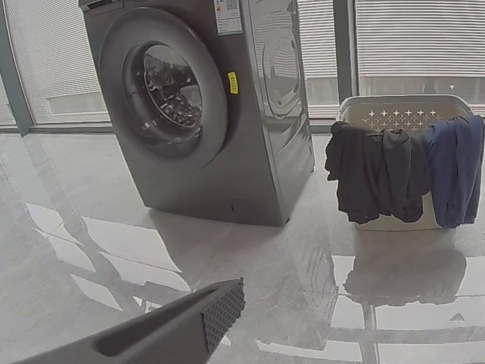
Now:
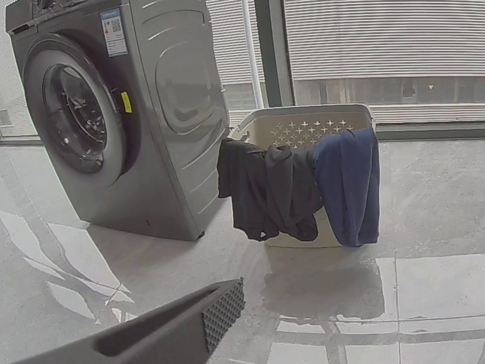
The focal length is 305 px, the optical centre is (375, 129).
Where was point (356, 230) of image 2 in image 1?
[463, 210]
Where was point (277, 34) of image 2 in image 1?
[350, 27]
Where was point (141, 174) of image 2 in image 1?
[234, 158]
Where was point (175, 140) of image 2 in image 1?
[272, 125]
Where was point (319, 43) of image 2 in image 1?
[387, 38]
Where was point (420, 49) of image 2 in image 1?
[483, 47]
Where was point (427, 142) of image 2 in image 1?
out of view
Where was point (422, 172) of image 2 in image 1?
out of view
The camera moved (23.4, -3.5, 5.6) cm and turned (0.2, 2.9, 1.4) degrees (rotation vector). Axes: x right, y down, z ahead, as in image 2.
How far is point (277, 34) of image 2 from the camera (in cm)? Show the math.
Same point in image 1: (350, 27)
Lens distortion: too large to triangulate
Estimated depth ≈ 123.6 cm
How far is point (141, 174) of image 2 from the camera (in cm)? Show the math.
Same point in image 1: (234, 158)
Lens distortion: too large to triangulate
Estimated depth ≈ 72.5 cm
